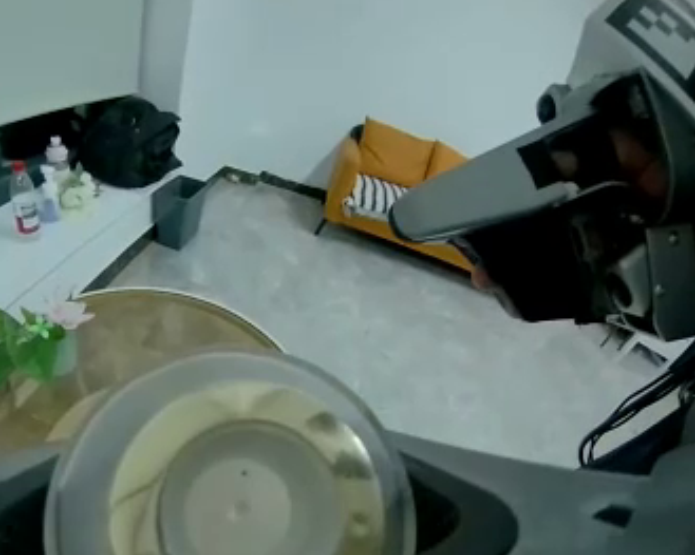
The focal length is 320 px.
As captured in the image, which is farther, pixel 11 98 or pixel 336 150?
pixel 336 150

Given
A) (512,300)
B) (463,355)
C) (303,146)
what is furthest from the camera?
(303,146)

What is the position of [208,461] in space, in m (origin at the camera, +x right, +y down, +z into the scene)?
(-0.034, 0.050, 0.072)

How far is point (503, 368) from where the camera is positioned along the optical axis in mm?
1719

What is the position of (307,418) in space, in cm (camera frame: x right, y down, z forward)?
(-1.0, 4.0, 8.6)

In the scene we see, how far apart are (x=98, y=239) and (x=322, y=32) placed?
1.902 meters

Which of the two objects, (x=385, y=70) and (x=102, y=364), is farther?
(x=385, y=70)

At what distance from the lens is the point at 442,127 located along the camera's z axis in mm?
2239

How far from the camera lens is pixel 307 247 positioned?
185.2cm

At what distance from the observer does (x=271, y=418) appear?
0.083m

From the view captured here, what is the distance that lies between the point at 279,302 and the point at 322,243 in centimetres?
65.6

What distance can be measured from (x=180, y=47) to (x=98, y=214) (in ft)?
2.544

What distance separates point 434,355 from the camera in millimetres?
1553

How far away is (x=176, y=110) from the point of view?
3.725 ft

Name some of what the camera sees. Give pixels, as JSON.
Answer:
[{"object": "small container", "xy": [239, 513]}]

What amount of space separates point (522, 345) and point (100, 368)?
2.168m

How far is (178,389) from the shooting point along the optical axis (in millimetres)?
76

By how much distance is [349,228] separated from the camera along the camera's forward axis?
224.7cm
